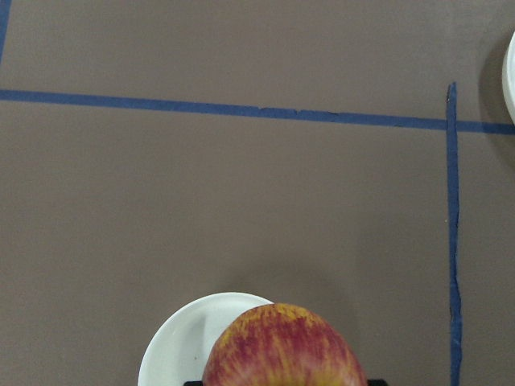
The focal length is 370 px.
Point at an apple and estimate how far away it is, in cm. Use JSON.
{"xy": [278, 343], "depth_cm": 15.2}
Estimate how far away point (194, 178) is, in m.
0.31
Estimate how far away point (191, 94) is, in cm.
32.5
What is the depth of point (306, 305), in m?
0.30
